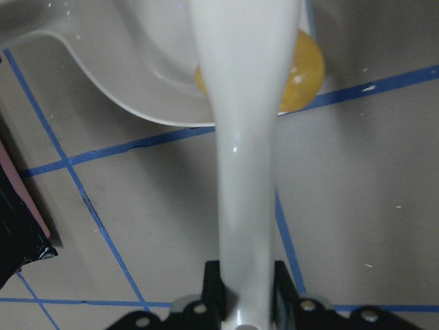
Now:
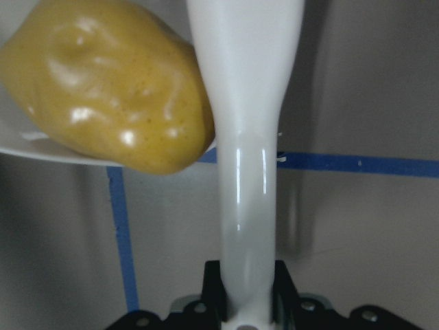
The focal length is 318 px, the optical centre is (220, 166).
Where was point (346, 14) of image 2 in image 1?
out of view
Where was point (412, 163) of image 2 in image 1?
out of view
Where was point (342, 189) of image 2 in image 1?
[423, 97]
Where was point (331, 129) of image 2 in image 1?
[400, 55]
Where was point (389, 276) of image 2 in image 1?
out of view
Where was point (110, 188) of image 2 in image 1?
hidden
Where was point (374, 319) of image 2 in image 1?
on the gripper
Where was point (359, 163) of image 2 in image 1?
[431, 73]
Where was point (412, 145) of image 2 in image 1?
out of view
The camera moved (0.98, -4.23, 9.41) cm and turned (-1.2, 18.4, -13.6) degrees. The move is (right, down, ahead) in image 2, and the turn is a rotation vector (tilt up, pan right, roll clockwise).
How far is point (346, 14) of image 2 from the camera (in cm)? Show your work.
Match in image 1: out of view, so can't triangulate
Estimated depth ≈ 14.4 cm
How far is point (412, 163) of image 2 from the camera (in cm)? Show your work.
Match in image 1: out of view, so can't triangulate
Estimated depth ≈ 16.8 cm
